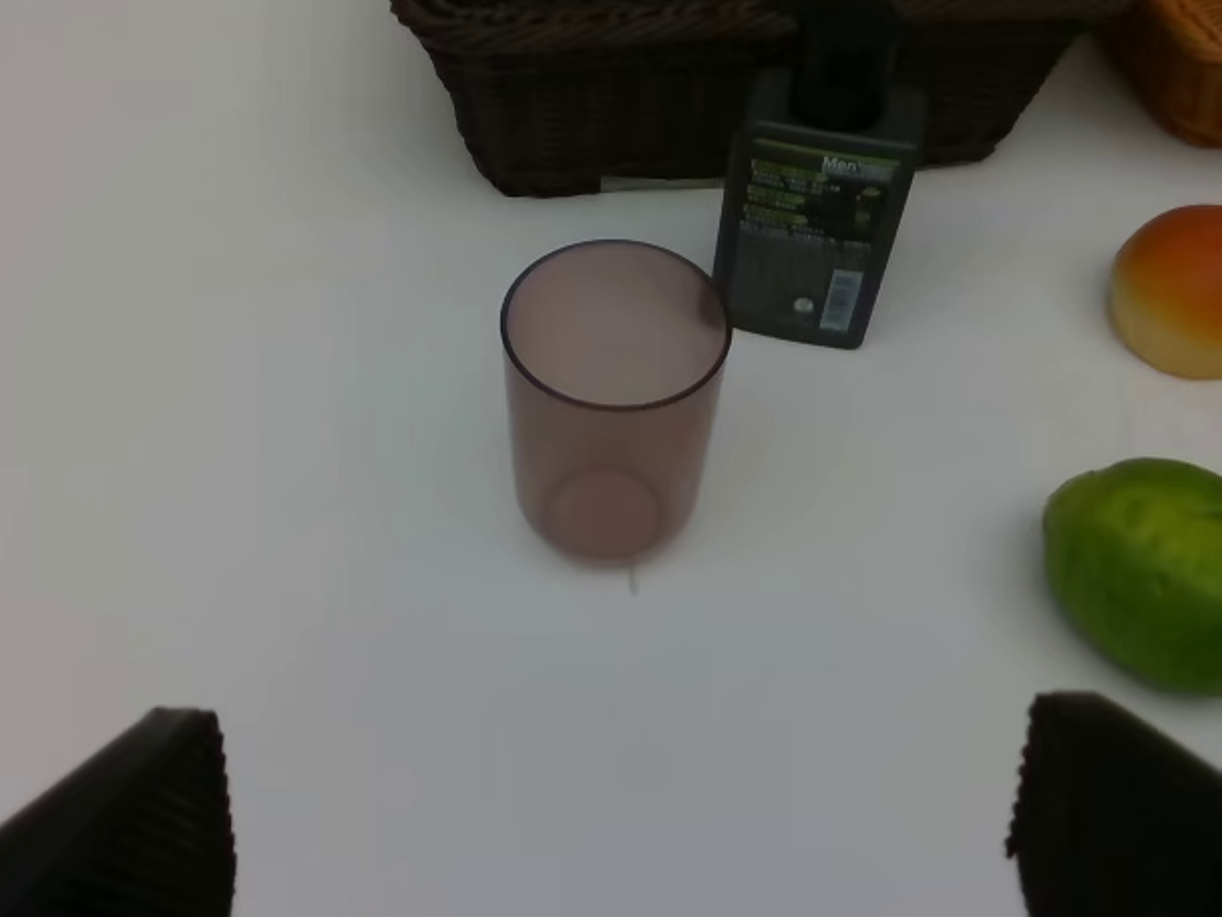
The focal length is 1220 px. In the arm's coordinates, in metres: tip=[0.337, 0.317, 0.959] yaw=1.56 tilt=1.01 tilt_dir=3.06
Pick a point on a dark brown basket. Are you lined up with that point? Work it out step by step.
Dark brown basket: at (589, 67)
Going straight down, the gripper lands: below the image
Gap right in the image: about 0.018 m
Gap up in the image: about 0.334 m
Image right, in the arm's axes = (cos(yaw), sin(yaw)) = (cos(1.56), sin(1.56)) = (0.011, 1.000)
Image up, in the arm's axes = (-sin(yaw), cos(yaw)) = (-1.000, 0.011)
Move = gap right * image right + gap up * image up = 0.018 * (0.011, 1.000) + 0.334 * (-1.000, 0.011) = (-0.334, 0.022) m
Goal = tip + move = (0.337, 0.317) + (-0.334, 0.022) = (0.003, 0.339) m
Length of the move = sqrt((-0.334)^2 + 0.022^2) = 0.335 m
Lined up (within 0.02 m)? 0.335 >= 0.02, so no
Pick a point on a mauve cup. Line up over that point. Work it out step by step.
Mauve cup: at (616, 328)
Going straight down, the gripper lands: below the image
Gap right in the image: about 0.026 m
Gap up in the image: about 0.204 m
Image right, in the arm's axes = (cos(yaw), sin(yaw)) = (cos(1.56), sin(1.56)) = (0.011, 1.000)
Image up, in the arm's axes = (-sin(yaw), cos(yaw)) = (-1.000, 0.011)
Move = gap right * image right + gap up * image up = 0.026 * (0.011, 1.000) + 0.204 * (-1.000, 0.011) = (-0.204, 0.028) m
Goal = tip + move = (0.337, 0.317) + (-0.204, 0.028) = (0.133, 0.345) m
Length of the move = sqrt((-0.204)^2 + 0.028^2) = 0.206 m
Already lined up (within 0.02 m)? 0.206 >= 0.02, so no
